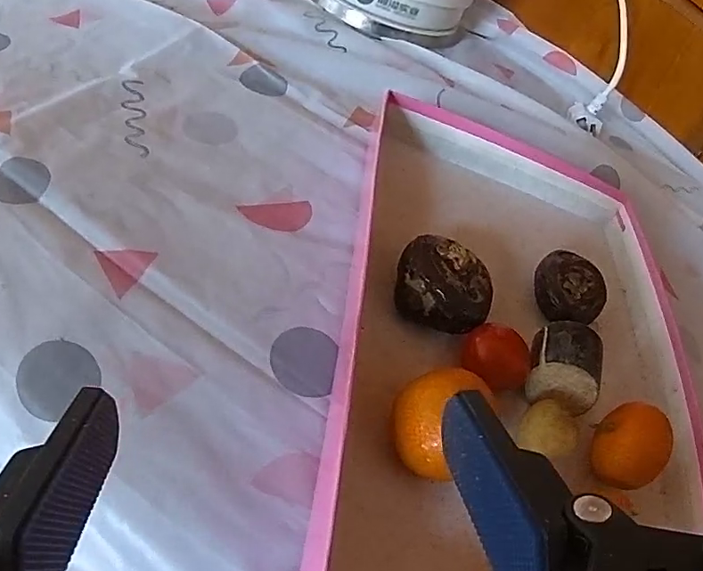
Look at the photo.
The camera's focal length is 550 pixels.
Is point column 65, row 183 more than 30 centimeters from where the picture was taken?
No.
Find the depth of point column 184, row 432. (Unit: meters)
It's about 0.177 meters away.
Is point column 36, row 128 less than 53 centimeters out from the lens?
Yes.
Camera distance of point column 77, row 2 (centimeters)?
Roughly 32.5 centimeters from the viewpoint.
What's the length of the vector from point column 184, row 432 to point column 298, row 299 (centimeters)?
I get 7.8 centimeters.
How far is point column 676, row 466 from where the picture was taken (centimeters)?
Its depth is about 23.4 centimeters.
